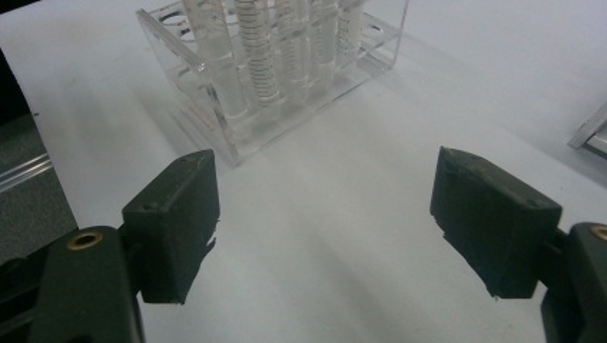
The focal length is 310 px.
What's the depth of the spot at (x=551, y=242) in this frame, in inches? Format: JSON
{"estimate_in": 2.6}

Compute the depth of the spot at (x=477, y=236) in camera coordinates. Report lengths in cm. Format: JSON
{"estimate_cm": 7.6}

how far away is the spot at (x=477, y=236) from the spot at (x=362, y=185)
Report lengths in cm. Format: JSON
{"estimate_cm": 11.2}

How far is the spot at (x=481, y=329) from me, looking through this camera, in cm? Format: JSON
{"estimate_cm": 13.8}

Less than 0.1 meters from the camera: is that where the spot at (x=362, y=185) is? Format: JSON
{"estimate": false}

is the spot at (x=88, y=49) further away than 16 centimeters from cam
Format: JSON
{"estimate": true}

